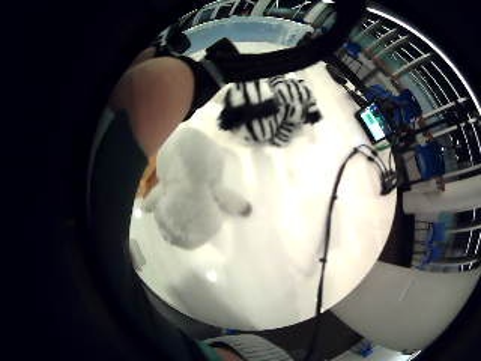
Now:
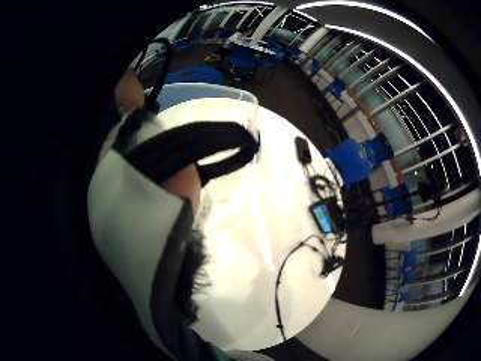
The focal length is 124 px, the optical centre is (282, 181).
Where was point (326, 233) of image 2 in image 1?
[379, 143]
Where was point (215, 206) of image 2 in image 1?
hidden
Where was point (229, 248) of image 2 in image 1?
hidden
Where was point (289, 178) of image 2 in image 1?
[331, 87]
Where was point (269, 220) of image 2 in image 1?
hidden
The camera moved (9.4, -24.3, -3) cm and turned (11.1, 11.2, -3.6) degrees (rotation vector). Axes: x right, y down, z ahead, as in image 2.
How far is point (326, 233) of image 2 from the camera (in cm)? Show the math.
In image 1: (379, 143)
Lens distortion: too large to triangulate
Estimated depth ≈ 42.6 cm
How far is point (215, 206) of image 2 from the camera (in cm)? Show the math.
In image 1: hidden, so can't triangulate
Estimated depth ≈ 28.6 cm
